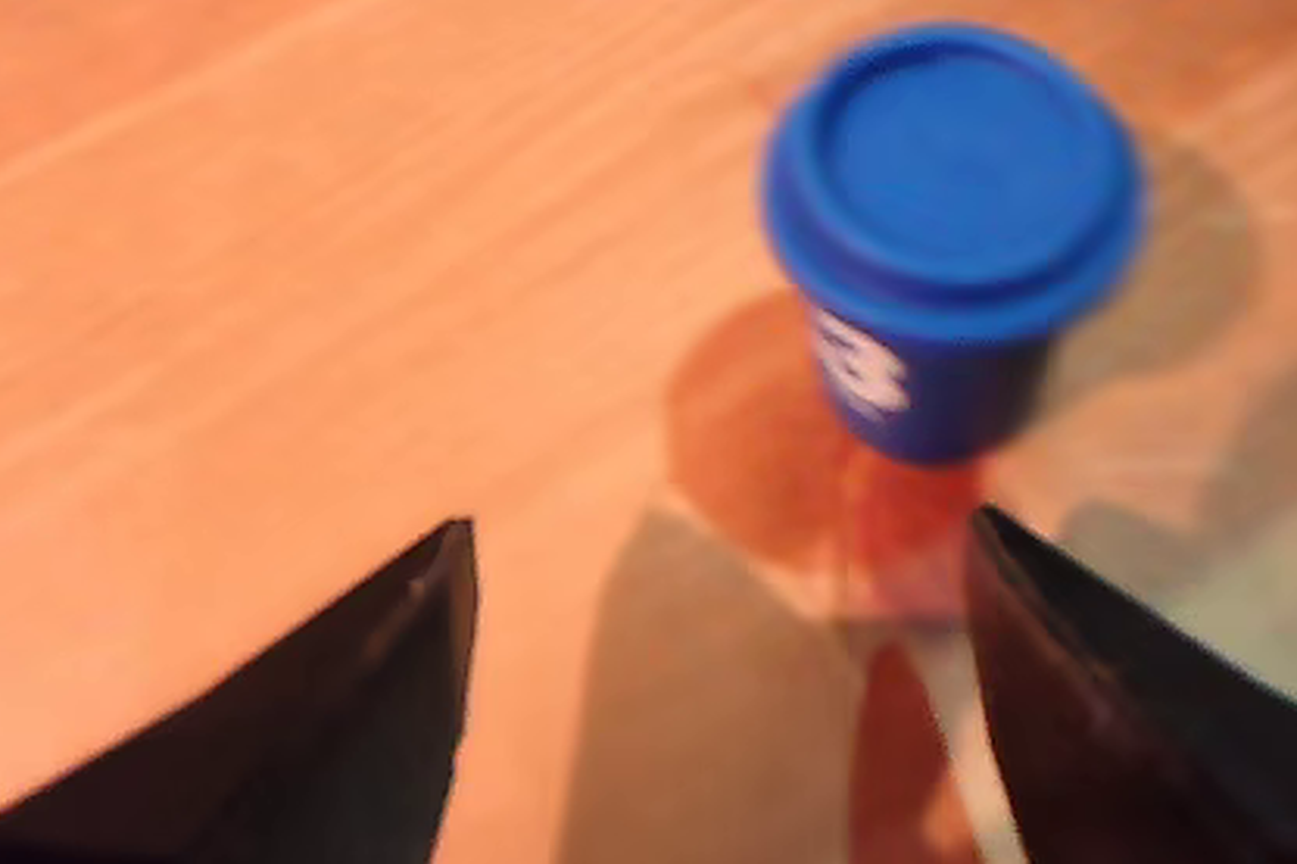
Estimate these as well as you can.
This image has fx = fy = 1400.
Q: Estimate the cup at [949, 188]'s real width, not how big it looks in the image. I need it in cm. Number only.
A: 3.4
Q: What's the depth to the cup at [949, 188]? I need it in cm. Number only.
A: 13.4
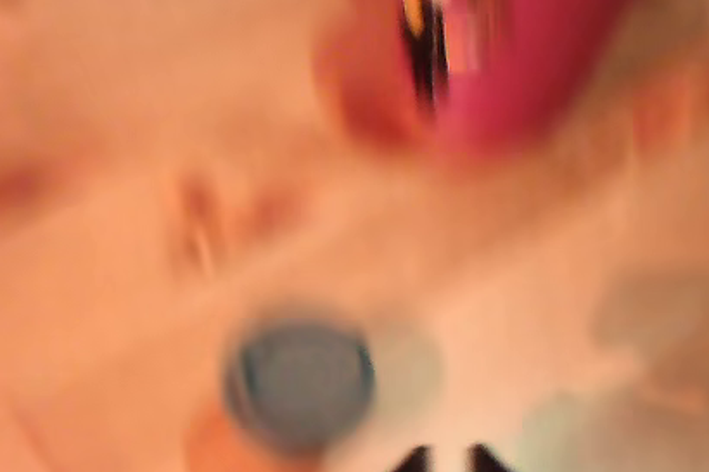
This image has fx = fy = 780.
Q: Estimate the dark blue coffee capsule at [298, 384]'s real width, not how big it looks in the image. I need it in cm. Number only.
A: 4.2
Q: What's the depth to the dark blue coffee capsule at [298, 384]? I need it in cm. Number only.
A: 22.4
